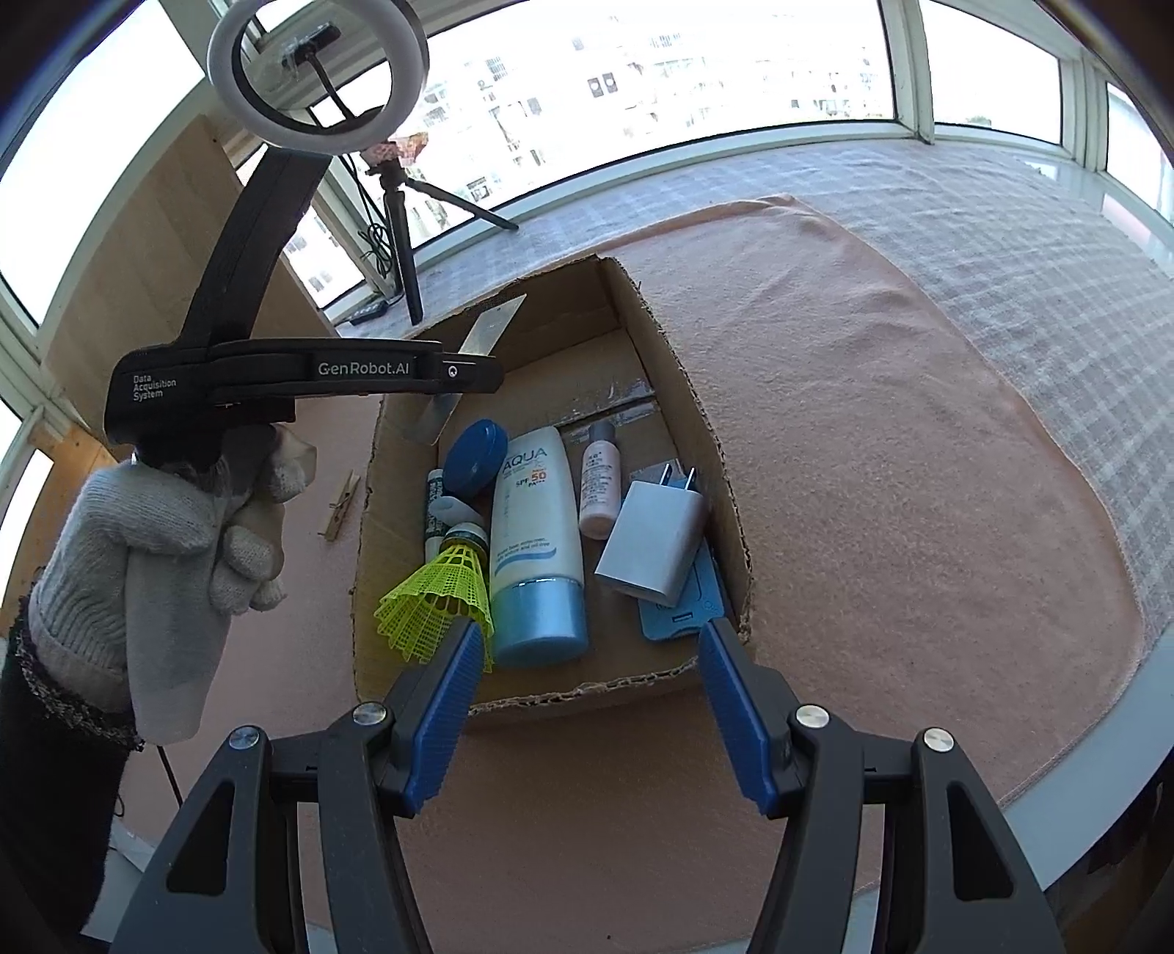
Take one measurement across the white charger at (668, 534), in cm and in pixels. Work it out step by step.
True size ≈ 3.6 cm
Opposite edges: (618, 516), (698, 546)
Size in pixels = √((698 - 618)² + (546 - 516)²) = 85 px
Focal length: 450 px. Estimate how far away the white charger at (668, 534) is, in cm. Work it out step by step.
Distance from the camera = focal length · true size / size in pixels = 450 · 3.6 / 85 = 19.1 cm
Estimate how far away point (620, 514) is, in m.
0.197
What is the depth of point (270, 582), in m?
0.155
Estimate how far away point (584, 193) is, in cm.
49.3
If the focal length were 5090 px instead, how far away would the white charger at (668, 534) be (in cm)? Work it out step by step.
Distance from the camera = focal length · true size / size in pixels = 5090 · 3.6 / 85 = 215.6 cm
